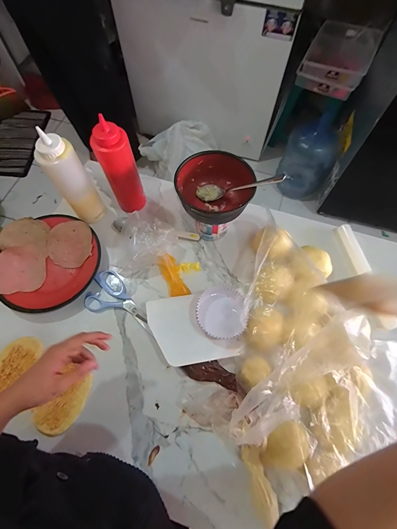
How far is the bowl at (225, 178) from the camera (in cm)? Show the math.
Edge pixels: (174, 188), (255, 189)
Real size parallel to the image plane ≈ 15.3 cm
Size in the image = √((255 - 174)² + (189 - 188)²) = 81 px
Focal length ≈ 270 px
Depth = focal length × real size / size in the image = 270 × 15.3 / 81 = 51.0 cm
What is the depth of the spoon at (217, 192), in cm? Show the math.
Edge pixels: (196, 191), (289, 178)
Real size parallel to the image plane ≈ 17.3 cm
Size in the image = √((289 - 196)² + (191 - 178)²) = 94 px
Depth = focal length × real size / size in the image = 270 × 17.3 / 94 = 49.7 cm
